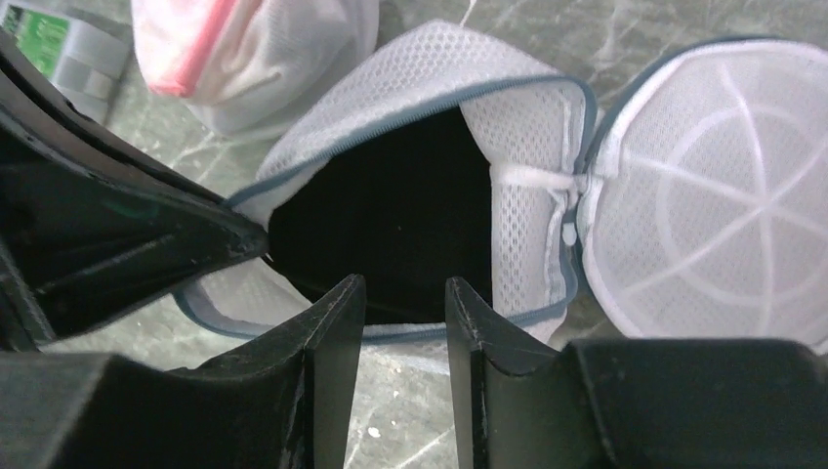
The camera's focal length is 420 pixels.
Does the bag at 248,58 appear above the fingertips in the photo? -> yes
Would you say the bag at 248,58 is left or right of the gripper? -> left
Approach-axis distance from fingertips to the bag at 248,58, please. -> 0.130 metres
